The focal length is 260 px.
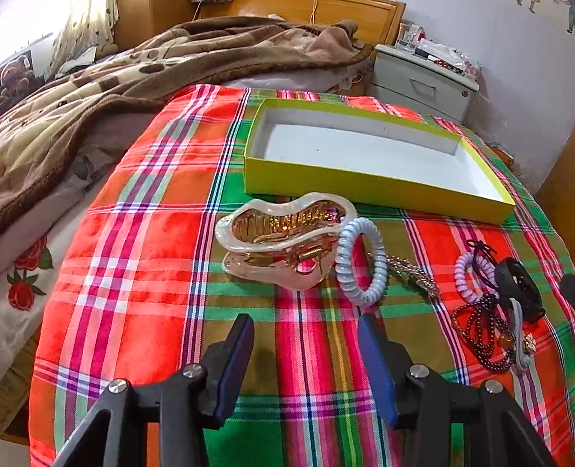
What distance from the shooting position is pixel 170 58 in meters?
0.761

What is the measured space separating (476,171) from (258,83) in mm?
489

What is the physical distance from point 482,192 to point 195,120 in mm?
369

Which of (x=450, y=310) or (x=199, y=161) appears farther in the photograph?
(x=199, y=161)

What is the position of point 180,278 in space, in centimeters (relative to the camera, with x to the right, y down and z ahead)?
(-6.8, 2.8, 15.5)

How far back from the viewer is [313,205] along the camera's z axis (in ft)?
0.554

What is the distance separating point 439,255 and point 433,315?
5.8cm

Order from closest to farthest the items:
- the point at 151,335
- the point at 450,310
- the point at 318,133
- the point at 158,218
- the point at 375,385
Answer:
the point at 375,385, the point at 151,335, the point at 450,310, the point at 158,218, the point at 318,133

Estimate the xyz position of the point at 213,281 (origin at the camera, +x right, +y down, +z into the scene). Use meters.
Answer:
(-0.046, 0.029, 0.157)

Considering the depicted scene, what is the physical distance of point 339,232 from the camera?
0.147 meters

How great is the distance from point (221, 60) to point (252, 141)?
0.446 metres

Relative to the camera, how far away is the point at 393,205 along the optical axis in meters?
0.217

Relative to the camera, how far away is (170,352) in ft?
0.404

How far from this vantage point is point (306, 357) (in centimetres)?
13.1

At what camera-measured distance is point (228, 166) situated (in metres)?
0.240

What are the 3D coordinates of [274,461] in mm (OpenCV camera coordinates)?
(-8, 107, 90)

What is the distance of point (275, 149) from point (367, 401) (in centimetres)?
23.8

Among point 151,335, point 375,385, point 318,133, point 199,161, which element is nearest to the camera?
point 375,385

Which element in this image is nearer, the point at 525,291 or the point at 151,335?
the point at 151,335

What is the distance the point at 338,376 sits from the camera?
0.124 metres

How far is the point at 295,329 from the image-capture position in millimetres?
143

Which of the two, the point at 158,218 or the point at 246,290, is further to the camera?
the point at 158,218

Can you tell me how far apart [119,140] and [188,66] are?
0.226 meters
